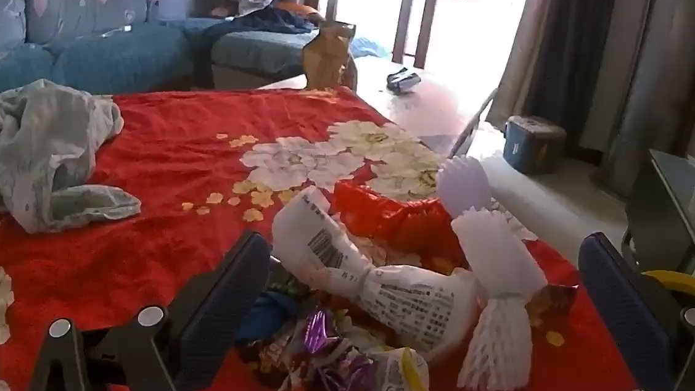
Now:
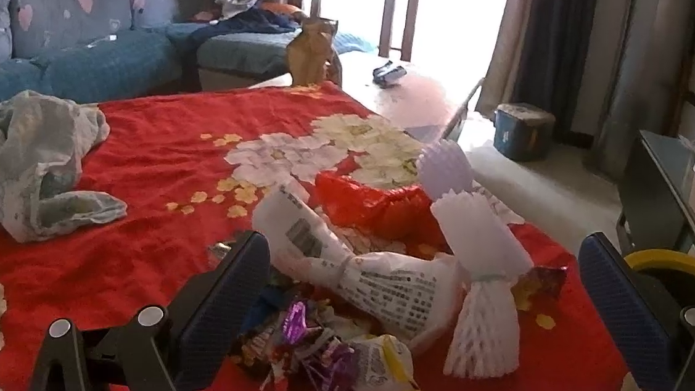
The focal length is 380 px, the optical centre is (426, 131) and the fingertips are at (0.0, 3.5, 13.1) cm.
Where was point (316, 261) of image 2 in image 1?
[336, 271]
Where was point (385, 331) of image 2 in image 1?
[403, 343]
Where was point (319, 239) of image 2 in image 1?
[340, 250]
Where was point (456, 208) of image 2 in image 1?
[476, 226]
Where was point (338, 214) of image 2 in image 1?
[355, 224]
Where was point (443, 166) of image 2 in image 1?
[463, 182]
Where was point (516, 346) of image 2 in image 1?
[528, 362]
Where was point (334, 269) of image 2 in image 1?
[354, 280]
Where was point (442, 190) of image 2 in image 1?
[463, 207]
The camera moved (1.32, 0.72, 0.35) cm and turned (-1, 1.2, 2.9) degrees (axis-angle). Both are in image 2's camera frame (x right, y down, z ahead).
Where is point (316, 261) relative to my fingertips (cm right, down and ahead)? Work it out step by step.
Match in image 1: (336, 271)
Lens distortion: too large to triangulate
Depth ~ 25.0 cm
Right of the camera ~ -7.8 cm
Down from the camera ~ 9.2 cm
Offset = (right, down, depth) - fingertips = (-7.8, 9.2, 25.0) - (0.0, 3.5, 13.1) = (-7.8, 5.7, 11.9) cm
Between the fingers? no
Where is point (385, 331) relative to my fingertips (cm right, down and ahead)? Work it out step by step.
Match in image 1: (403, 343)
Lens distortion: too large to triangulate
Depth ~ 24.3 cm
Right of the camera ~ -2.9 cm
Down from the camera ~ 14.3 cm
Offset = (right, down, depth) - fingertips = (-2.9, 14.3, 24.3) - (0.0, 3.5, 13.1) = (-2.9, 10.8, 11.2) cm
Between the fingers? no
